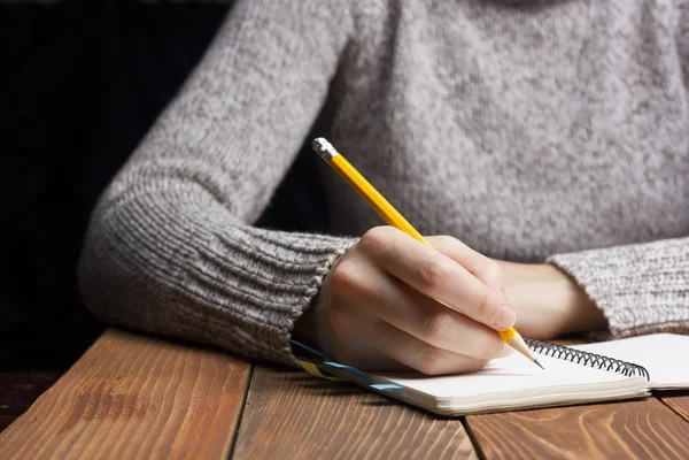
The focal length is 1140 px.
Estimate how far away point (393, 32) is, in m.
0.818
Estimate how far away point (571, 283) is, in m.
0.665
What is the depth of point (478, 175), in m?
0.821
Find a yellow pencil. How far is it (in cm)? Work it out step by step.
Location: (394, 220)
Edges: (316, 139), (541, 367)
Size in the image = sqrt((541 - 316)**2 + (367 - 139)**2) = 320 px
True size ~ 15.5 cm
Distance from the camera = focal length * true size / size in the image = 1140 * 15.5 / 320 = 55.2 cm
